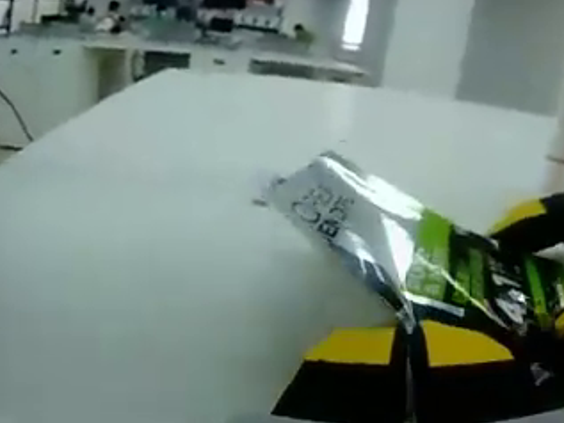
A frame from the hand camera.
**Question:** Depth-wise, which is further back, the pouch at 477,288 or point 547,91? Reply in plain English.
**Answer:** Comparing the pouch at 477,288 with point 547,91, the object at greater depth is point 547,91.

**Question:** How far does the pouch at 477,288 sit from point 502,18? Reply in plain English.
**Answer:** Measured point to point, point 502,18 and the pouch at 477,288 are 365.3 centimeters apart.

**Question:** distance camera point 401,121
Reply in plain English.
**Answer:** Along the camera's viewing axis, point 401,121 is 55.1 centimeters out.

